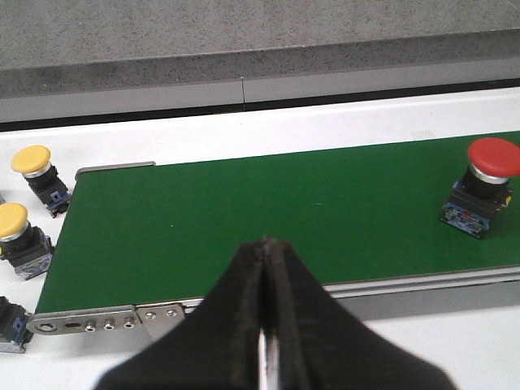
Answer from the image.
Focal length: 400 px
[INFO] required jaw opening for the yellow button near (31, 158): 0.036 m
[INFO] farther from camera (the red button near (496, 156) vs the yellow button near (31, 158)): the yellow button
